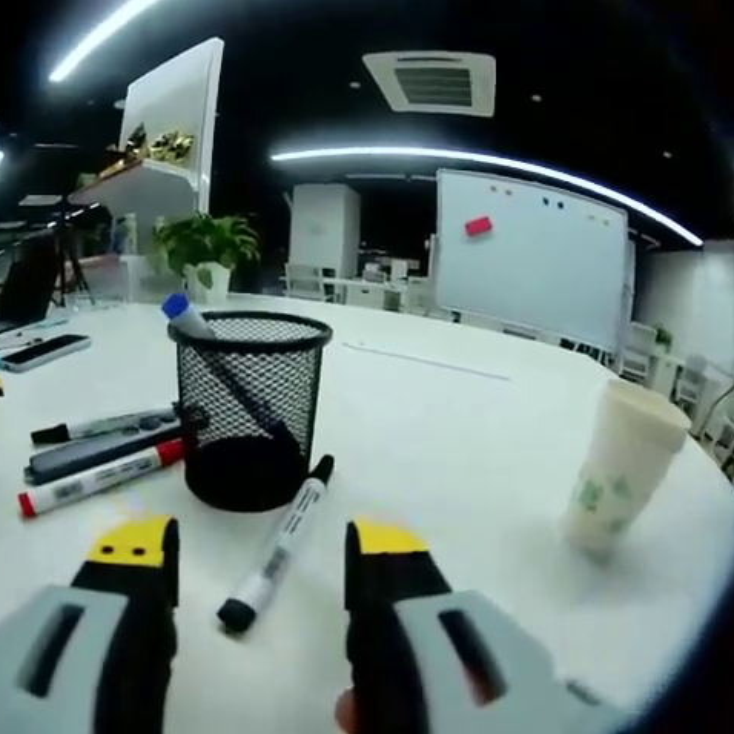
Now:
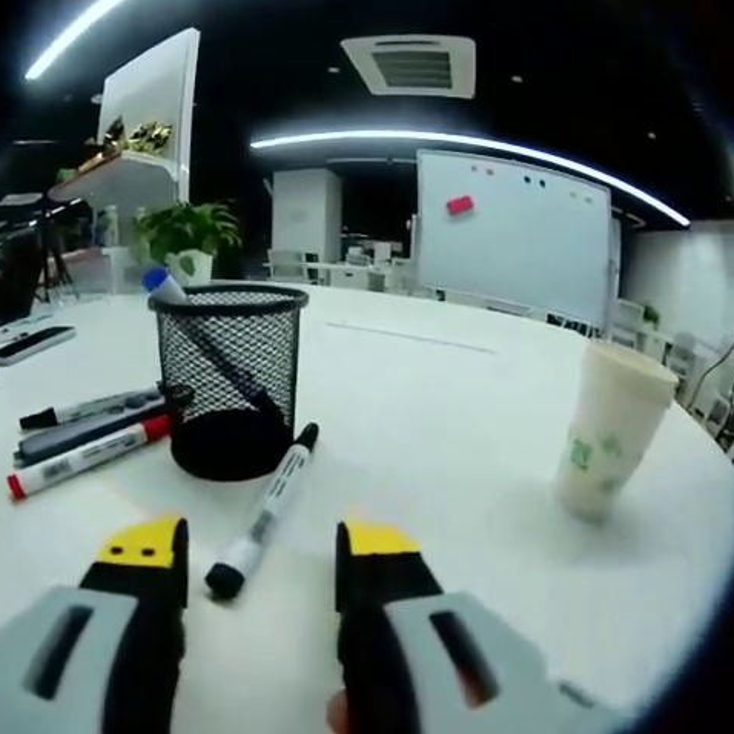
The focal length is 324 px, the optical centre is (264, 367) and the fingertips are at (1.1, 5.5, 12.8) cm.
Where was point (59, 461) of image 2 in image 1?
[71, 482]
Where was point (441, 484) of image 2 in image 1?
[452, 517]
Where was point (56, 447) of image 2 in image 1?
[68, 466]
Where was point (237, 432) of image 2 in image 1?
[252, 460]
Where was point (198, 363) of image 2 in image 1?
[217, 389]
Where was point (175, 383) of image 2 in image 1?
[192, 406]
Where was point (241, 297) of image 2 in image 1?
[262, 326]
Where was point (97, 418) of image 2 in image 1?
[111, 438]
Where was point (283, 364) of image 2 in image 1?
[303, 399]
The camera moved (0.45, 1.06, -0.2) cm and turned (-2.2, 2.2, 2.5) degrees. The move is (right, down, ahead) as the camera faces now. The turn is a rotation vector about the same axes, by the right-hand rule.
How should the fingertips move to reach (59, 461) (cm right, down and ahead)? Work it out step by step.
Same point in image 1: (71, 482)
Lens distortion: too large to triangulate
Estimated depth ≈ 15.5 cm
Right of the camera ≈ -12.0 cm
Down from the camera ≈ 5.5 cm
Offset = (right, down, depth) - fingertips = (-12.0, 5.5, 15.5) - (1.1, 5.5, 12.8) = (-13.1, 0.0, 2.7) cm
Is that point where the fingertips would close? no
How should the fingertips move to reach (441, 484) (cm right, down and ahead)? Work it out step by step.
Same point in image 1: (452, 517)
Lens distortion: too large to triangulate
Estimated depth ≈ 16.0 cm
Right of the camera ≈ 10.3 cm
Down from the camera ≈ 6.9 cm
Offset = (right, down, depth) - fingertips = (10.3, 6.9, 16.0) - (1.1, 5.5, 12.8) = (9.2, 1.4, 3.2) cm
Is that point where the fingertips would close? no
